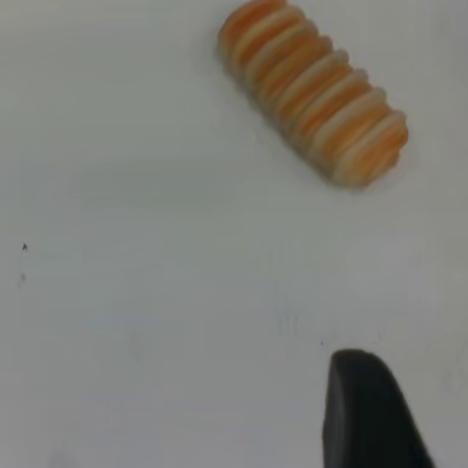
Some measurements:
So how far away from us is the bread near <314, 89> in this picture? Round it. It's about 49 cm away.
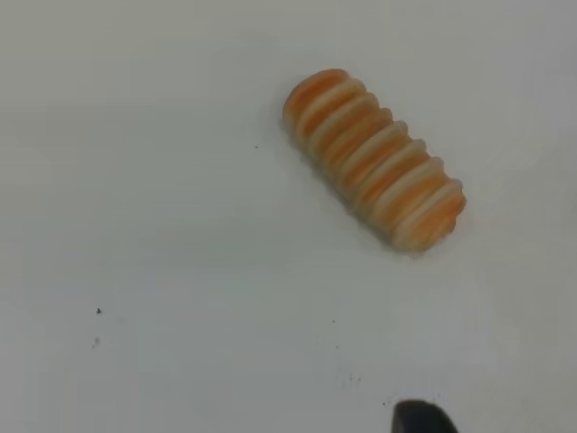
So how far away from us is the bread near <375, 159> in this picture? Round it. It's about 49 cm away.
